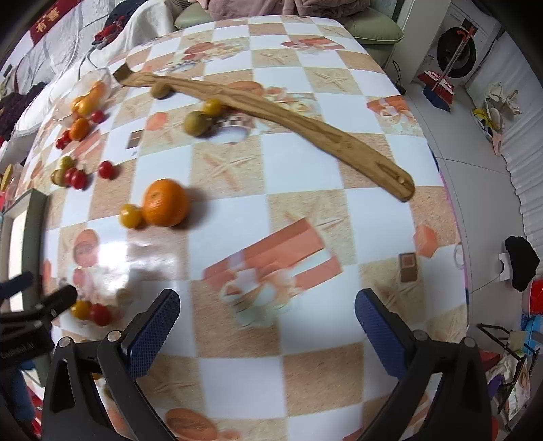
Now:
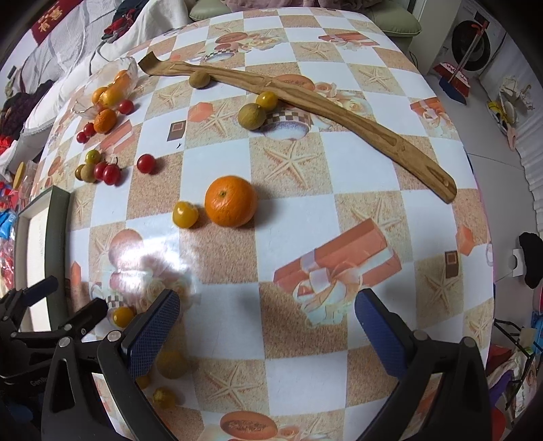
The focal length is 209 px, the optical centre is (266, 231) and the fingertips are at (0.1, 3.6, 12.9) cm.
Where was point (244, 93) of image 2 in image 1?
[197, 101]
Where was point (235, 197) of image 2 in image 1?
[165, 198]
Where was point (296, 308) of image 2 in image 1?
[225, 308]
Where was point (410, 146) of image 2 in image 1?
[358, 143]
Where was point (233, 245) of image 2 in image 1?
[168, 244]
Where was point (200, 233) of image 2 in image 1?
[144, 233]
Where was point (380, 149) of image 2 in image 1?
[322, 147]
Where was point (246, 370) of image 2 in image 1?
[181, 367]
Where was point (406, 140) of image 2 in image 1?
[354, 138]
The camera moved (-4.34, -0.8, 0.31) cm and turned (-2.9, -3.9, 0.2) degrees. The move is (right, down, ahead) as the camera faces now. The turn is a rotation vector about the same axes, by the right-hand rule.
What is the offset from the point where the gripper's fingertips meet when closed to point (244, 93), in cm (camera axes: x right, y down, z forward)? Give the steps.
Match in image 1: (197, 101)
Lens distortion: too large to triangulate
Depth by eye ≈ 19.3 cm
Right of the camera ≈ -2.4 cm
Down from the camera ≈ -15.3 cm
Offset = (right, down, depth) - fingertips = (-2.4, -15.3, 19.3) - (0.1, 3.6, 12.9) = (-2.5, -18.9, 6.4) cm
Between the fingers? no
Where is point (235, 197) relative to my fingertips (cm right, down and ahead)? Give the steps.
Match in image 1: (165, 198)
Lens distortion: too large to triangulate
Depth by eye ≈ 13.7 cm
Right of the camera = (x - centre x) * depth / focal length = (235 - 266) * 13.7 / 209 = -2.0 cm
Down from the camera = (y - centre y) * depth / focal length = (197 - 231) * 13.7 / 209 = -2.2 cm
Offset = (right, down, depth) - fingertips = (-2.0, -2.2, 13.7) - (0.1, 3.6, 12.9) = (-2.1, -5.8, 0.8) cm
Between the fingers? no
